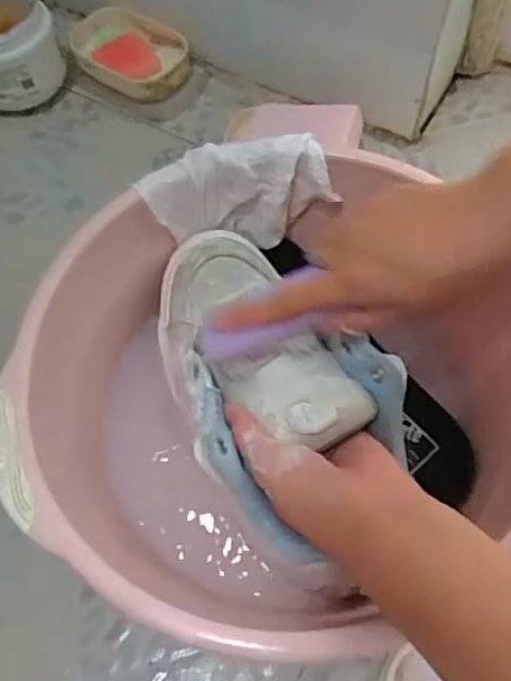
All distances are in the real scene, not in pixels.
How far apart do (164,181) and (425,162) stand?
29.6 cm

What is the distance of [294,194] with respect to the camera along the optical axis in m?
0.44

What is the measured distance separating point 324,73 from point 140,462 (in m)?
0.41

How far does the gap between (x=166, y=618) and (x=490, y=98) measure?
575 millimetres

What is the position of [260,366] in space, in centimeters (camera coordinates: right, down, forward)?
(0.3, 1.5, 37.6)

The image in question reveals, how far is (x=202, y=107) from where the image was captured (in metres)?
0.64

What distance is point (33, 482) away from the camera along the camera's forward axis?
325 millimetres

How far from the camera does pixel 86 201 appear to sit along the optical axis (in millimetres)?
575

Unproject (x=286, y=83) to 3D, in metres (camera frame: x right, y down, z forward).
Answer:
(0.031, -0.260, 0.628)

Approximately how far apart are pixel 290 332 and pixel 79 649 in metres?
0.24

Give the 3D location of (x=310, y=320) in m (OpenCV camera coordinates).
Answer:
(0.031, -0.011, 0.352)

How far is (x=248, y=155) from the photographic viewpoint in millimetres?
421

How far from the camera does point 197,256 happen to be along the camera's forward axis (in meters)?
0.43

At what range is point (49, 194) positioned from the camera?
576 millimetres

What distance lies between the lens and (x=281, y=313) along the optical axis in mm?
349

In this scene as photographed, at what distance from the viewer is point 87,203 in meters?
0.57

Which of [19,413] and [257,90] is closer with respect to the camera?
[19,413]

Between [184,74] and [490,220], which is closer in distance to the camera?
[490,220]

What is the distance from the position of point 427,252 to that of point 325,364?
0.11 metres

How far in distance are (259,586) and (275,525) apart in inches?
2.90

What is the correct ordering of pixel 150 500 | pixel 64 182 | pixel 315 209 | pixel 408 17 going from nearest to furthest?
pixel 150 500 → pixel 315 209 → pixel 408 17 → pixel 64 182

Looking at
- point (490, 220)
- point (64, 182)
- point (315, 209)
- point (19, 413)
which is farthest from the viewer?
point (64, 182)

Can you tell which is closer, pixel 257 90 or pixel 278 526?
pixel 278 526
